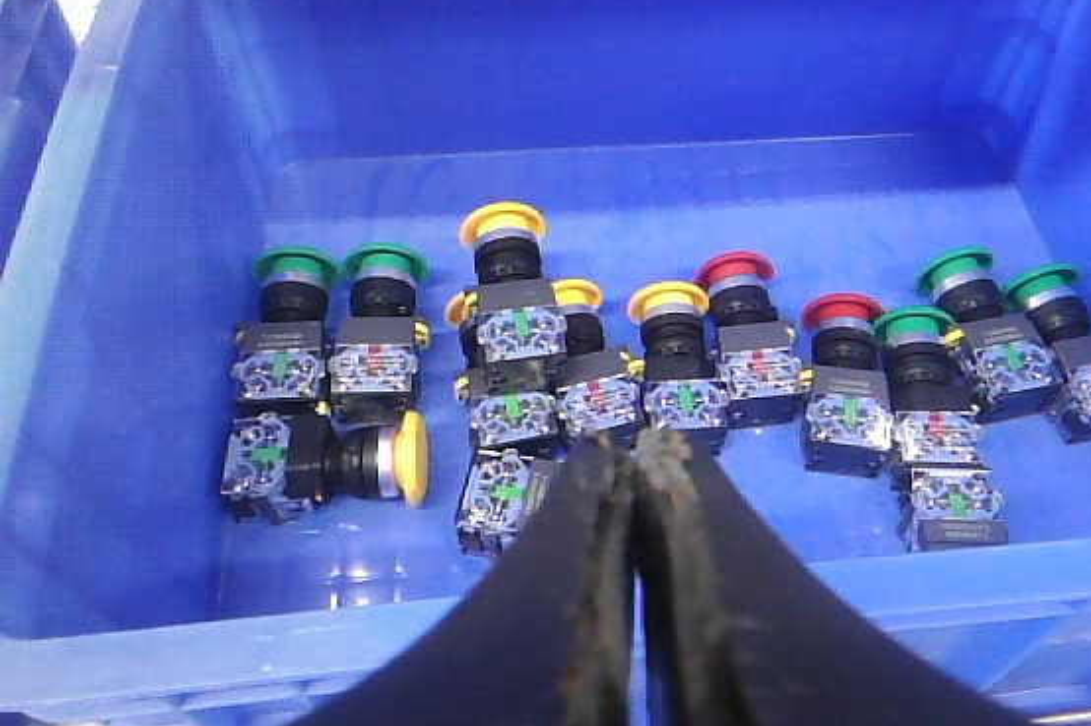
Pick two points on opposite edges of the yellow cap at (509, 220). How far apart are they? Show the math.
Physical size ≈ 3.6 cm
Edges: (462, 227), (542, 216)
Apparent size = √((542 − 462)² + (227 − 216)²) = 81 px
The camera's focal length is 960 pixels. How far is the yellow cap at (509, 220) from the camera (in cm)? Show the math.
Distance from the camera = focal length × physical size ÷ apparent size = 960 × 3.6 ÷ 81 = 42.7 cm
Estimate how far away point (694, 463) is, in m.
0.115
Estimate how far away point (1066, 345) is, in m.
0.433
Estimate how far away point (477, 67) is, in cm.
48.0
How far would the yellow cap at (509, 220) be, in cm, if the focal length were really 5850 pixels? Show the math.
Distance from the camera = focal length × physical size ÷ apparent size = 5850 × 3.6 ÷ 81 = 260.0 cm
